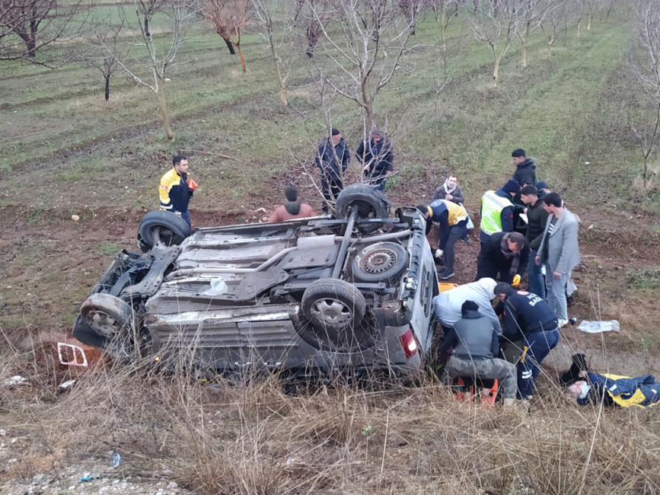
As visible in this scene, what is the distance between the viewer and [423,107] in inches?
645

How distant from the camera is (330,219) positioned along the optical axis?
5.81m

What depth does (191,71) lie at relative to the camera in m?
23.4

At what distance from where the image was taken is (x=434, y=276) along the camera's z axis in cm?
528

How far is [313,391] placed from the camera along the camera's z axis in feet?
15.2

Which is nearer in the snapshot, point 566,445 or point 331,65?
point 566,445

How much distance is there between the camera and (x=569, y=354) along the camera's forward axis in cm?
544

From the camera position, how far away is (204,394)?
4521 millimetres

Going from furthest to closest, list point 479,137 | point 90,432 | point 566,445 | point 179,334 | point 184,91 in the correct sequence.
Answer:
point 184,91 > point 479,137 > point 179,334 > point 90,432 > point 566,445

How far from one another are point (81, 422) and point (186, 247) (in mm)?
2130

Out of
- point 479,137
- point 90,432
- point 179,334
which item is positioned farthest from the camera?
point 479,137

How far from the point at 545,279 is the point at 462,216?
130cm

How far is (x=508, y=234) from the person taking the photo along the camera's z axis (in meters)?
5.58

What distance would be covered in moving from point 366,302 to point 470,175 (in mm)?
6972

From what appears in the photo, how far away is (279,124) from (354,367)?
11.8m

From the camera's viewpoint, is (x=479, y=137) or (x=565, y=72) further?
(x=565, y=72)

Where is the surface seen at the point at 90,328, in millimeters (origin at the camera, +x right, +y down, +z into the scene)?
(-1976, 672, 4857)

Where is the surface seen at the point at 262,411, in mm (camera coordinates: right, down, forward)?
(-478, 1165, 4084)

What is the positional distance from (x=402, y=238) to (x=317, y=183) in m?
5.17

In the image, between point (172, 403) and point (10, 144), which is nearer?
point (172, 403)

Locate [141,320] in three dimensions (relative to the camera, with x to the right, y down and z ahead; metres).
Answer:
(-1.53, 0.60, 4.74)

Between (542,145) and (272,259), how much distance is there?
30.7 feet

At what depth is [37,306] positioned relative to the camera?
6987mm
